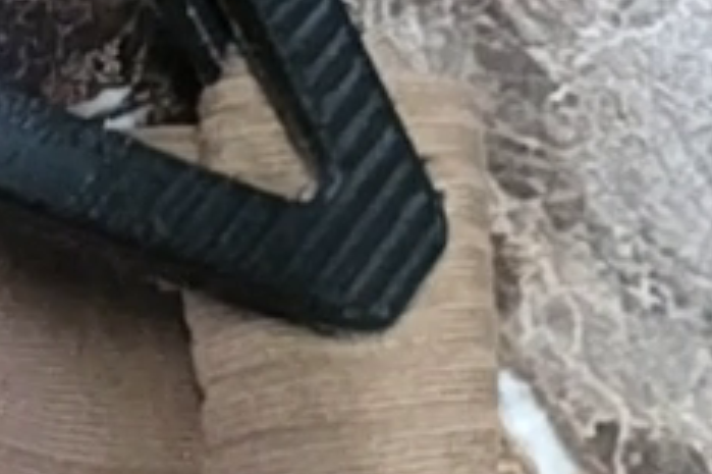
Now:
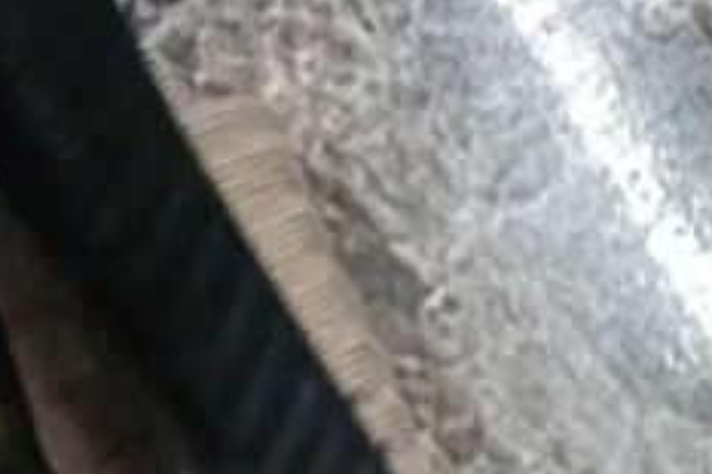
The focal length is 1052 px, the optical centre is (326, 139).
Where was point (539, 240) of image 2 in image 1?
[651, 57]
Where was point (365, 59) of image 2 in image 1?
out of view
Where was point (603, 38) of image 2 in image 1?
out of view
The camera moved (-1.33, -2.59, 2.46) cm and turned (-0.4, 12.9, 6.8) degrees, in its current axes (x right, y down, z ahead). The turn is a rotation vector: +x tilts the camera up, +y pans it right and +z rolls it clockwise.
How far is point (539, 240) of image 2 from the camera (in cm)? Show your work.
Match in image 1: (651, 57)
Lens distortion: too large to triangulate
Estimated depth ≈ 11.4 cm
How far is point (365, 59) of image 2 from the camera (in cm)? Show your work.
Match in image 1: out of view, so can't triangulate
Estimated depth ≈ 12.3 cm
